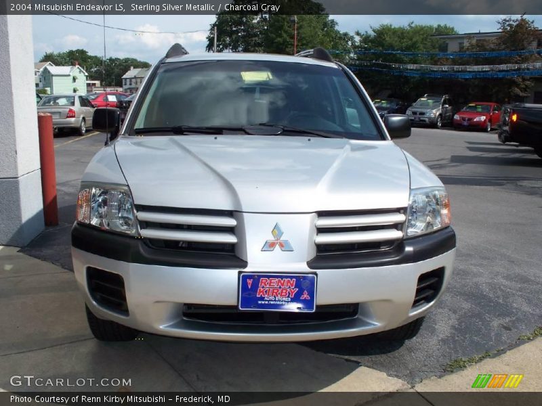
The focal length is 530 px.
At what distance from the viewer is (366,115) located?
12.4ft

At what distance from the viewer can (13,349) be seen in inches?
120

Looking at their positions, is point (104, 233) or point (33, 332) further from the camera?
point (33, 332)

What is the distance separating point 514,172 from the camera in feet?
36.9

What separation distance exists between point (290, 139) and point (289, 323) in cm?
125

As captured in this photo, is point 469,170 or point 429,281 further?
point 469,170

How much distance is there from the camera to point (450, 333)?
11.2 feet

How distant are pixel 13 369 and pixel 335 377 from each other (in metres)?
1.74

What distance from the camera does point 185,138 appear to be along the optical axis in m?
3.20

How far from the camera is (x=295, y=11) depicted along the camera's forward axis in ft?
184

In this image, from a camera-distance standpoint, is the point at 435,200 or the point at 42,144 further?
the point at 42,144

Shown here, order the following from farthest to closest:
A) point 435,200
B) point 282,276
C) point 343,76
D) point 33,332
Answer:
point 343,76 > point 33,332 > point 435,200 > point 282,276

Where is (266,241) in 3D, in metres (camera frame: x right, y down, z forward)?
(-0.02, 0.17, 2.33)

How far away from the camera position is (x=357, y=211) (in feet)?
8.07

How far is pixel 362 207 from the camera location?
2457 millimetres

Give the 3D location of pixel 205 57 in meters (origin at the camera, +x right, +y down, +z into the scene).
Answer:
(-0.51, -1.13, 4.07)

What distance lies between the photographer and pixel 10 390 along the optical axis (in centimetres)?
265

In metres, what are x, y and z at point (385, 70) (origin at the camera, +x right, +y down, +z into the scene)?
(8.24, -9.56, 37.94)

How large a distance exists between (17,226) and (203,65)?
97.3 inches

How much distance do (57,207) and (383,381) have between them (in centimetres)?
494

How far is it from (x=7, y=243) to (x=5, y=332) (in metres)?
1.96

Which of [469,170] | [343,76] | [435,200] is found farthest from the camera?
[469,170]

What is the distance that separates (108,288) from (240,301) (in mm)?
690
